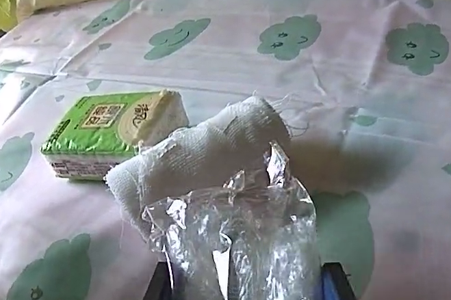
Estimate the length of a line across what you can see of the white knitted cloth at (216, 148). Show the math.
Actual size ≈ 7.7 cm
Endpoints: (121, 208), (276, 112)
Apparent size = √((276 - 121)² + (208 - 112)²) = 182 px
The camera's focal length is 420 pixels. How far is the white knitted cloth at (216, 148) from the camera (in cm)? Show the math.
Depth = focal length · actual size / apparent size = 420 · 7.7 / 182 = 17.8 cm
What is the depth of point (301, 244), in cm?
11.8
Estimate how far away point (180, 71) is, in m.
0.287
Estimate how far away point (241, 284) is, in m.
0.113
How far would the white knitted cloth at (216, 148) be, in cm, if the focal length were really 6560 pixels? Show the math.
Depth = focal length · actual size / apparent size = 6560 · 7.7 / 182 = 277.5 cm
